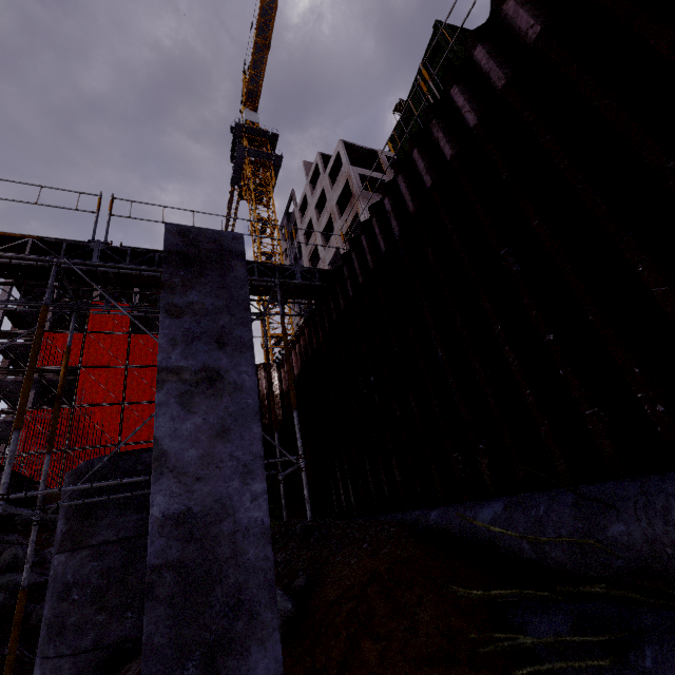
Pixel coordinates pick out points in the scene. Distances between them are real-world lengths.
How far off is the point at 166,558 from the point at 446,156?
5.61 metres

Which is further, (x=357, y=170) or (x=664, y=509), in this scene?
(x=357, y=170)

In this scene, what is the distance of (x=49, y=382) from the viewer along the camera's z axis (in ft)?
113

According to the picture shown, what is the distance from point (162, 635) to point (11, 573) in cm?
1515

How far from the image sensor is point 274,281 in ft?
25.1

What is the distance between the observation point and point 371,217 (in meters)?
6.95

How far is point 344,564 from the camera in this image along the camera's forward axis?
3.97 meters

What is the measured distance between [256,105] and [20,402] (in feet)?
181

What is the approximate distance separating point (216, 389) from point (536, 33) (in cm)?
505

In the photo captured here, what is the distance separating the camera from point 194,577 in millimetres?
1666

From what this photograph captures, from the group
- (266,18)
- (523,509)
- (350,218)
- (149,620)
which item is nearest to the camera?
(149,620)

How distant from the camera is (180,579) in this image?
164 cm

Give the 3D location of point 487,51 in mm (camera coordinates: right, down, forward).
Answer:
(1955, -3725, 4391)

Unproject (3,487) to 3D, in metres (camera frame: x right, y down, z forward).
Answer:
(-4.26, 1.92, 4.31)

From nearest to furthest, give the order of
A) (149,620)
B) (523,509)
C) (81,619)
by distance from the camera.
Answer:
(149,620) → (523,509) → (81,619)

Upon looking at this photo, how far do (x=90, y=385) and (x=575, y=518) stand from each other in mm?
40168

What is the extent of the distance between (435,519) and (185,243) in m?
4.11

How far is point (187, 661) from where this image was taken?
4.97ft

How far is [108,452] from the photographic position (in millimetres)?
30938

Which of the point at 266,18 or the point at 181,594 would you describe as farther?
the point at 266,18

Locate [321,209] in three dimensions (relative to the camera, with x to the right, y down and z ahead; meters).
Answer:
(-1.82, -14.29, 37.62)

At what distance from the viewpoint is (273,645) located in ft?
5.43
